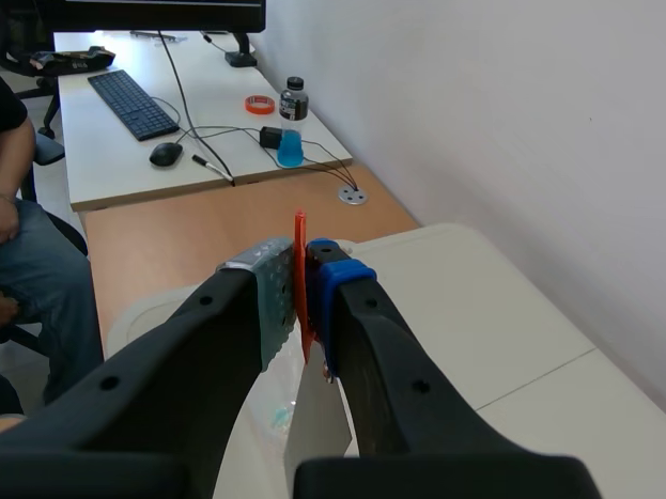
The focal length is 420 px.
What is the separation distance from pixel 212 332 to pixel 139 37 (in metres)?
1.89

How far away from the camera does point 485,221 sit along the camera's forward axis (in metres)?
0.82

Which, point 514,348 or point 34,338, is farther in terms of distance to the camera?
point 34,338

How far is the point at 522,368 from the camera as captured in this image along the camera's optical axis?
497 mm

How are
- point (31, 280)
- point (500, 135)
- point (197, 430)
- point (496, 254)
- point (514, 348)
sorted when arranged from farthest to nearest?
point (31, 280)
point (500, 135)
point (496, 254)
point (514, 348)
point (197, 430)

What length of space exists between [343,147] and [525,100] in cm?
60.5

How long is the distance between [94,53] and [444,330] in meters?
1.46

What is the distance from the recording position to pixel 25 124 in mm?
1096

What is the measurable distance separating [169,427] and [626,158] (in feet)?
2.21

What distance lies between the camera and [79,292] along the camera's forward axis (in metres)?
1.06

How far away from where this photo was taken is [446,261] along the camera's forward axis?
2.010ft

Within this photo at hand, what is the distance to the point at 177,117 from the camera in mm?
1213

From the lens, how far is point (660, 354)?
587 millimetres

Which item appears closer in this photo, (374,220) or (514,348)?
(514,348)

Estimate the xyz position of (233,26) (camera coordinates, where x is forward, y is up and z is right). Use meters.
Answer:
(1.241, 0.670, -0.297)

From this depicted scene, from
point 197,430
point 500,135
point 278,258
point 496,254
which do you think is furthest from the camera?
point 500,135

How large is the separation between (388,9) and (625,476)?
93.9 centimetres

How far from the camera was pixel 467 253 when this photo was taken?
2.066 ft

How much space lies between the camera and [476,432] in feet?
0.19

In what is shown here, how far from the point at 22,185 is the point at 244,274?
1515 millimetres

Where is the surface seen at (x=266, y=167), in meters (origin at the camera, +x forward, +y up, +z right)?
(1.090, 0.214, -0.171)

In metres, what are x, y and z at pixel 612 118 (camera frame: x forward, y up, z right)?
(0.568, 0.184, 0.390)

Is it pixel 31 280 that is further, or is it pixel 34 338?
pixel 34 338
